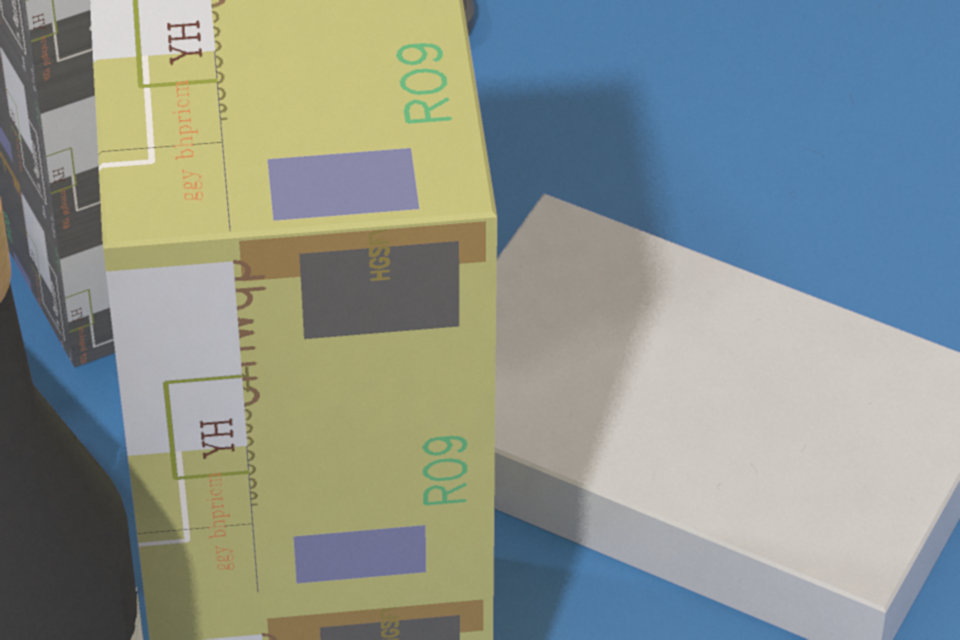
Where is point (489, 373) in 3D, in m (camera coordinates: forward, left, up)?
(0.665, -0.002, -0.011)

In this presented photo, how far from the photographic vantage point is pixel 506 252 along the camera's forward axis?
2.809 ft

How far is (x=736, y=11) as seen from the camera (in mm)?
950

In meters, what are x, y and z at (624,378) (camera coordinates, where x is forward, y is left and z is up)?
(0.829, -0.036, -0.014)

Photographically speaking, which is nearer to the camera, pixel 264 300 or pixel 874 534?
pixel 264 300

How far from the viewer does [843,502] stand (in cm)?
80.3

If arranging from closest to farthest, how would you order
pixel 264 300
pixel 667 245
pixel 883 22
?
1. pixel 264 300
2. pixel 667 245
3. pixel 883 22

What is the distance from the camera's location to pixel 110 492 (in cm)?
64.9

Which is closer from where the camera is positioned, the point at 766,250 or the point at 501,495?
the point at 501,495

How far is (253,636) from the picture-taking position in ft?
2.365

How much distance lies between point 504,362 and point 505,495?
33 millimetres

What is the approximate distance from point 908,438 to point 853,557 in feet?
0.130

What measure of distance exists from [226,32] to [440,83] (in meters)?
0.045

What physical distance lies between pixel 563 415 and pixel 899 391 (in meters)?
0.083

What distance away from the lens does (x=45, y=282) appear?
856mm

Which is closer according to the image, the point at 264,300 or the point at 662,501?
the point at 264,300

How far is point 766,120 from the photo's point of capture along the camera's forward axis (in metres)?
0.921

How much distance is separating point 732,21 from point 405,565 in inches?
11.33

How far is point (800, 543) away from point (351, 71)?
19.9 cm

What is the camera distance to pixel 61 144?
80.2cm

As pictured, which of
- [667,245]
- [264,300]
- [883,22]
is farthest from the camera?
[883,22]

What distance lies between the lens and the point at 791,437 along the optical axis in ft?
2.678

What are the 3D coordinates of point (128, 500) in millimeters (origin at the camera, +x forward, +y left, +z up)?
(833, 87, -45)
